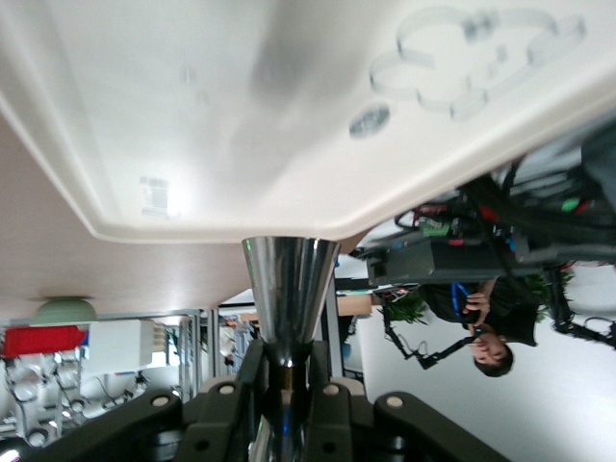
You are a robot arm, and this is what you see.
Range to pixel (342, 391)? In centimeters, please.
approximately 11.8 cm
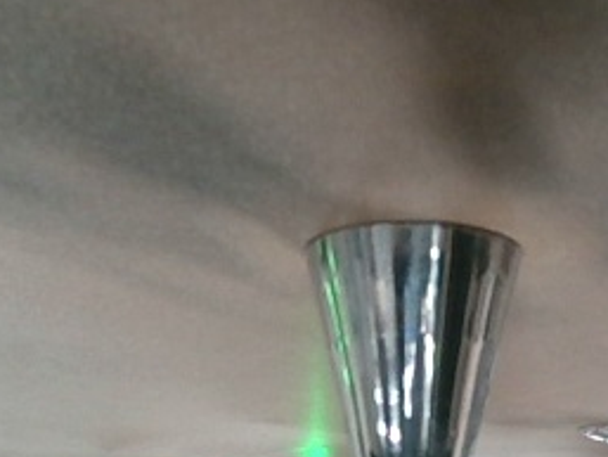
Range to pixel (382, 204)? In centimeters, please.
approximately 14.7 cm
